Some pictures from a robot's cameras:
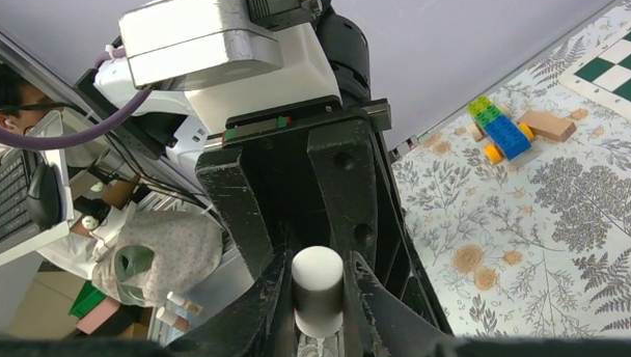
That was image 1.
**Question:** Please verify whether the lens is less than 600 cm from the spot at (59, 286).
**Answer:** yes

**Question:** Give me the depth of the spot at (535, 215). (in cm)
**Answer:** 52.3 cm

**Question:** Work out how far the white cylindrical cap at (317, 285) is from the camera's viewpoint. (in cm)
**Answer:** 12.4 cm

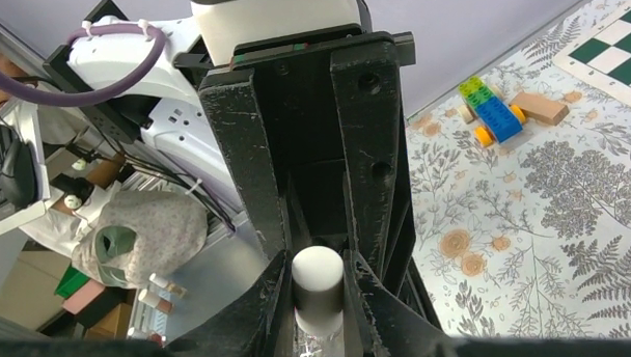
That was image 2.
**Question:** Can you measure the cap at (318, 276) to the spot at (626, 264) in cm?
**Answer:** 40.2 cm

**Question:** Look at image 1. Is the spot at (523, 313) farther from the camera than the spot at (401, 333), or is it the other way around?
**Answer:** the spot at (523, 313)

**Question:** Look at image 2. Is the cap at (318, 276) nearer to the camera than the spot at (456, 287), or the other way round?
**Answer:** the cap at (318, 276)

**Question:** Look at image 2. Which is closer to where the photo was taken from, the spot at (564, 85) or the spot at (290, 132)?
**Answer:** the spot at (290, 132)

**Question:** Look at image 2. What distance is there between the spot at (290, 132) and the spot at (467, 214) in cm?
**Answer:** 42.5 cm

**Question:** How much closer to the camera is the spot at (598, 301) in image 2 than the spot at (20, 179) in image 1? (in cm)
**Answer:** 35.5 cm

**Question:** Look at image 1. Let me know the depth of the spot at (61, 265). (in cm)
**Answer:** 145.8 cm

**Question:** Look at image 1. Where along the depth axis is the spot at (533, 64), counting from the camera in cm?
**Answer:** 69.9 cm

